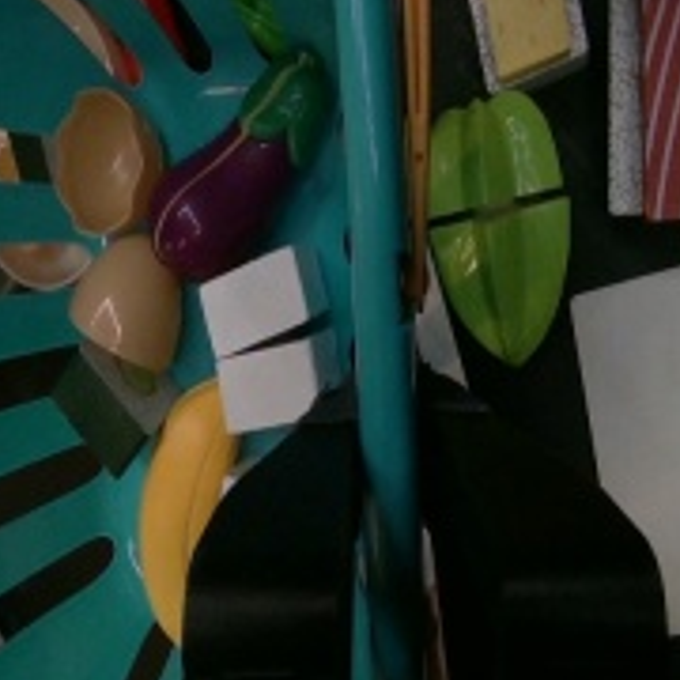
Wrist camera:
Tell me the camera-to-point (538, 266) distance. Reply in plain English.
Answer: From where the picture was taken, point (538, 266) is about 9 inches away.
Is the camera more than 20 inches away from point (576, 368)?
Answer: No.
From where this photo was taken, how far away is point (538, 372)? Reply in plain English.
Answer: Point (538, 372) appears at a camera distance of 10 inches.
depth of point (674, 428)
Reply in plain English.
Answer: Point (674, 428) is at a depth of 9 inches.
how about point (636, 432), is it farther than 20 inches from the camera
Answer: No.
